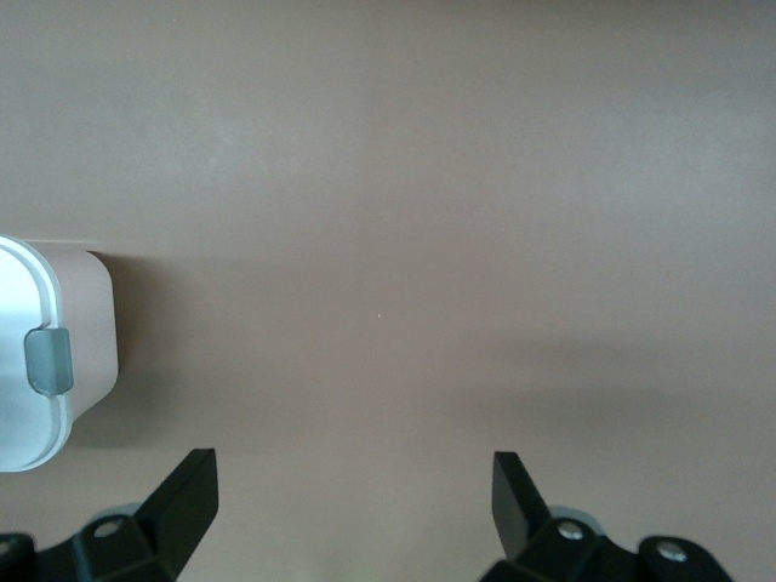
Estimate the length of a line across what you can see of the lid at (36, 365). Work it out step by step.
Real span ≈ 21.8 cm
Edge pixels: (36, 251), (36, 466)
Span in the image = 466 - 251 = 215 px
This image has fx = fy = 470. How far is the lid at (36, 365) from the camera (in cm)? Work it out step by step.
Depth = focal length * real span / span in the image = 470 * 21.8 / 215 = 47.7 cm
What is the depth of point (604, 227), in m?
0.574
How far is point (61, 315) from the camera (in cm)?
45.6
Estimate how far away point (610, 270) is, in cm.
58.2
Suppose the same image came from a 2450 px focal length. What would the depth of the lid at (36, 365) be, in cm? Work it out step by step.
Depth = focal length * real span / span in the image = 2450 * 21.8 / 215 = 248.4 cm
